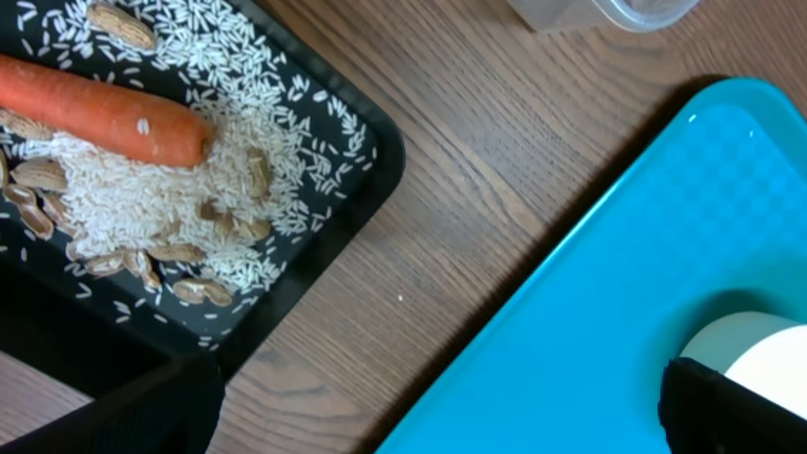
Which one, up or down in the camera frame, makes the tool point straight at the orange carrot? up
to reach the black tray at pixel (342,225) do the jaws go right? No.
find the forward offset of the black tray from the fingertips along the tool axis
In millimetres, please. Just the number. 146
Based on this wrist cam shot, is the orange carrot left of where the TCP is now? Yes.
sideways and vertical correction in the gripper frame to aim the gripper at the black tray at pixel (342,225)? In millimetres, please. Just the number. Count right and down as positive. [-53, 42]
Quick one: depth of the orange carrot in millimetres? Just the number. 197
